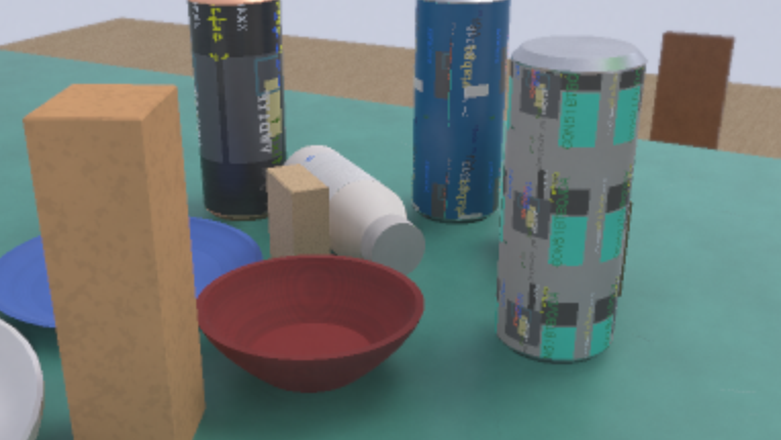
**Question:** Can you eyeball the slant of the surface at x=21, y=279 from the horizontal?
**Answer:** about 21°

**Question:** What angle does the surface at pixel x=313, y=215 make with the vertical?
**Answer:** about 0°

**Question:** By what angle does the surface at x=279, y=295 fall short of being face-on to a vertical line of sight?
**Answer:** about 50°

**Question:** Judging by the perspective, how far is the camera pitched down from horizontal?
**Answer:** about 22°

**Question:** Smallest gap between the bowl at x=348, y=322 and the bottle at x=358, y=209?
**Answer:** about 2 cm

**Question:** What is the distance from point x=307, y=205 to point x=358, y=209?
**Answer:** about 3 cm

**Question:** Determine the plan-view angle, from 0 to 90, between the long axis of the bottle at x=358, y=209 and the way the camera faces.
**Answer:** about 26°

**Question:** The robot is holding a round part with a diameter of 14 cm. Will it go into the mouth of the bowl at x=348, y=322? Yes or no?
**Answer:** no

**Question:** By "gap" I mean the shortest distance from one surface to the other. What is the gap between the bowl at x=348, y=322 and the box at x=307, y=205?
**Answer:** about 2 cm

